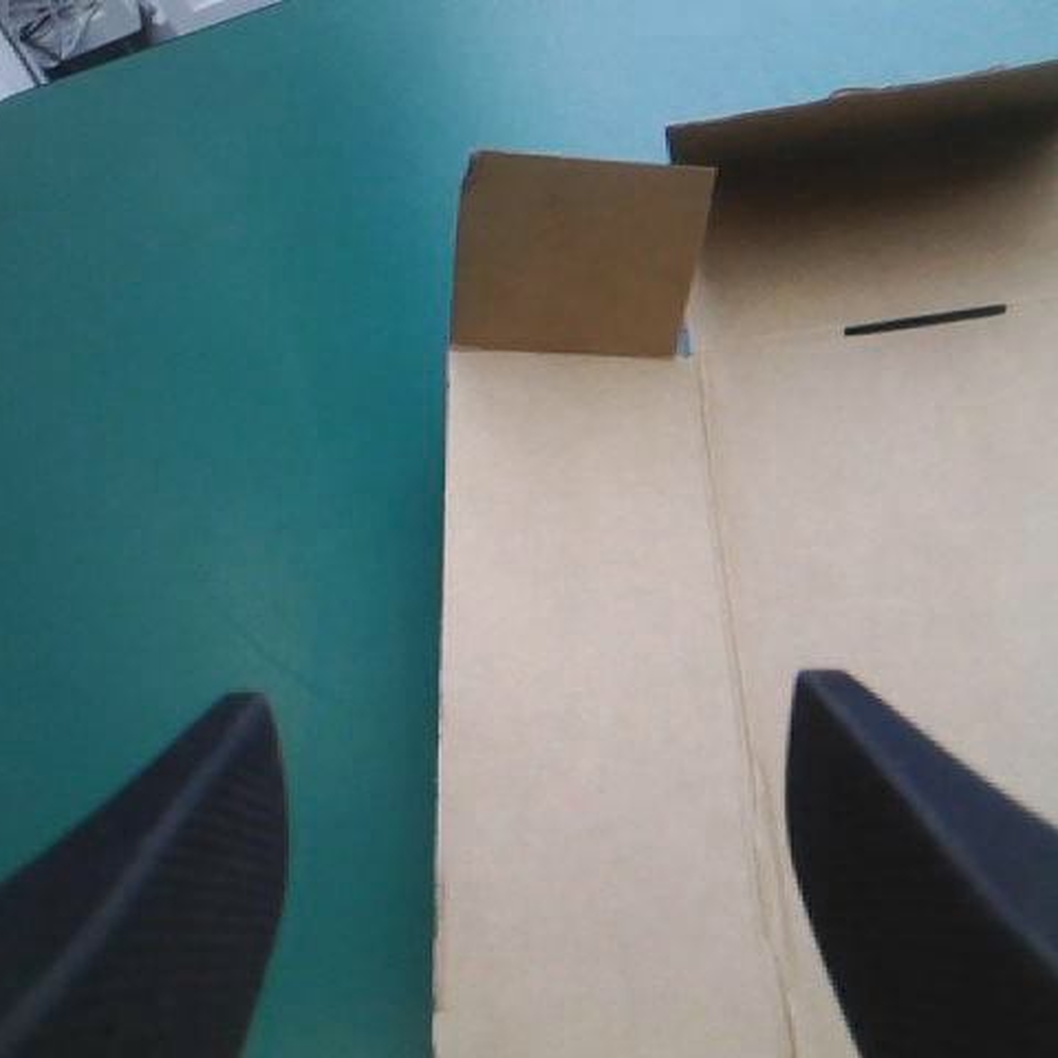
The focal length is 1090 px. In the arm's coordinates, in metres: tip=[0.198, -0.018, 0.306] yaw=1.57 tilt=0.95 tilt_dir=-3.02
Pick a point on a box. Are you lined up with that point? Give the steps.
Box: pixel (922, 461)
Spot straight below the gripper: (688, 1018)
Offset right in the image ≈ 0.105 m
Offset up in the image ≈ 0.178 m
Image right, in the arm's axes = (cos(yaw), sin(yaw)) = (cos(1.57), sin(1.57)) = (0.001, 1.000)
Image up, in the arm's axes = (-sin(yaw), cos(yaw)) = (-1.000, 0.001)
Move = offset right × image right + offset up × image up = 0.105 × (0.001, 1.000) + 0.178 × (-1.000, 0.001) = (-0.178, 0.105) m
Goal = tip + move = (0.198, -0.018) + (-0.178, 0.105) = (0.020, 0.087) m
Length of the move = √((-0.178)² + 0.105²) = 0.207 m
Lined up (within 0.02 m)? 0.207 ≥ 0.02, so no
